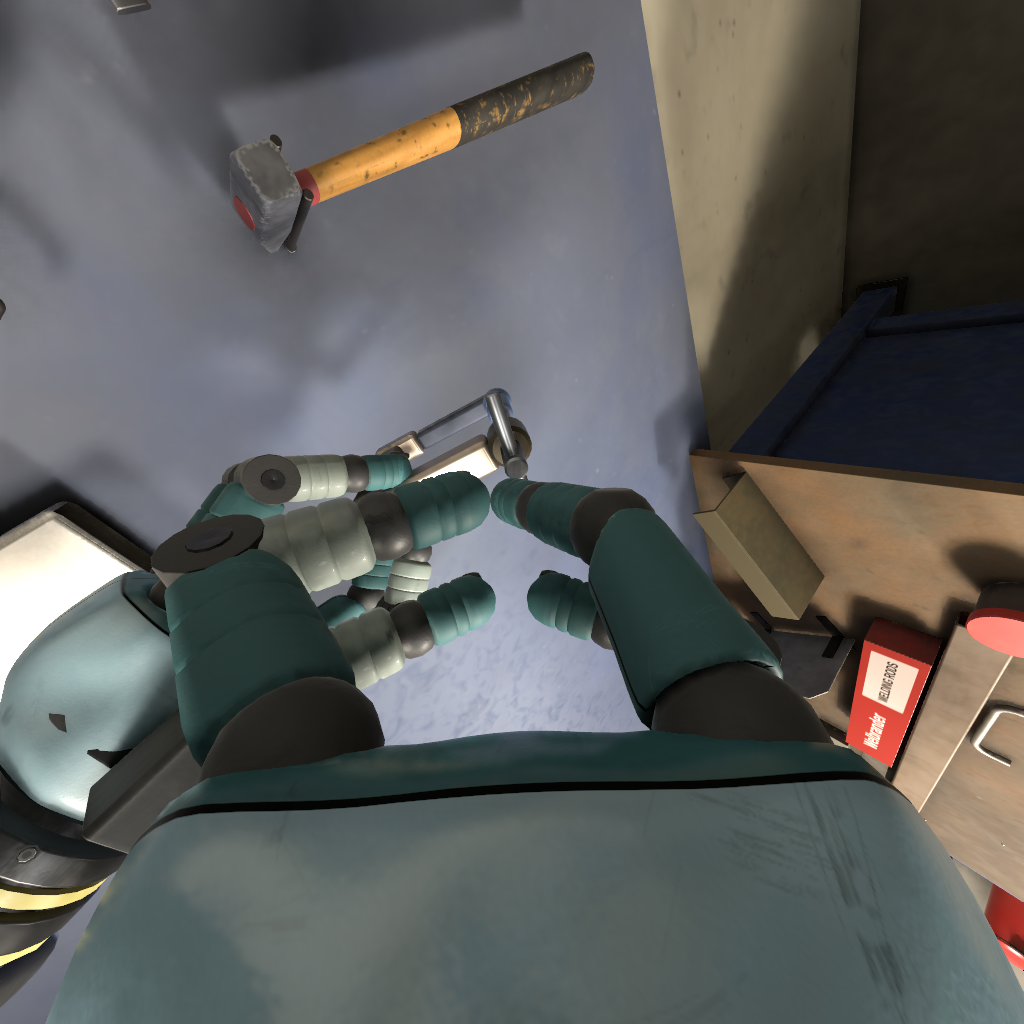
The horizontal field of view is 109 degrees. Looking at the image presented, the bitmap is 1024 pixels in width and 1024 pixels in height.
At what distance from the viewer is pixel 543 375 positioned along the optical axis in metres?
0.481

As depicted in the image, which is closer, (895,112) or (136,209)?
(136,209)

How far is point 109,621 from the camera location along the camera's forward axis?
0.103 meters

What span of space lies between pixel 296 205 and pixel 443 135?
13.8 centimetres

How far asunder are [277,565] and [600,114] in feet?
2.068

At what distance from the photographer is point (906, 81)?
2.522 ft

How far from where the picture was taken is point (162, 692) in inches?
4.15

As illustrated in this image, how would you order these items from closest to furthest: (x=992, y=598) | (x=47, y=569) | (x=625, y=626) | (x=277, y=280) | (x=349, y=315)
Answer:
(x=625, y=626), (x=47, y=569), (x=277, y=280), (x=349, y=315), (x=992, y=598)

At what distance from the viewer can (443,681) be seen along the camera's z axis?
0.506 meters

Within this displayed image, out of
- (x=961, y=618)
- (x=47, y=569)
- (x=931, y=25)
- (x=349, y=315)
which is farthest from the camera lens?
(x=931, y=25)

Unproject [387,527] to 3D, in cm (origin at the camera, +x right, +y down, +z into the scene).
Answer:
(-2.7, 0.3, 7.8)

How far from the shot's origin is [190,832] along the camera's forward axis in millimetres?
29

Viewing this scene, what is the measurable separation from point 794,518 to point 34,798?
2.782ft

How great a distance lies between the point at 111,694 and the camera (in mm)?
101

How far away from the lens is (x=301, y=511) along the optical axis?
0.249 ft

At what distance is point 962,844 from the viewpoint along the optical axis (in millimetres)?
942

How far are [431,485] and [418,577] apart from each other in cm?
9.4

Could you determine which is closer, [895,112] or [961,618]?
[961,618]

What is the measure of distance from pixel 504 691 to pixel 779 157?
111.8cm

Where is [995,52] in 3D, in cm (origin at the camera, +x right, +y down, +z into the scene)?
(90.8, -86.2, 68.6)

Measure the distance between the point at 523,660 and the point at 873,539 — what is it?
589 millimetres

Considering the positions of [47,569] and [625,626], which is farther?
[47,569]

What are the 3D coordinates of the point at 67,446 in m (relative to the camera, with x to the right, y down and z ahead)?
(-0.312, -0.046, 0.256)
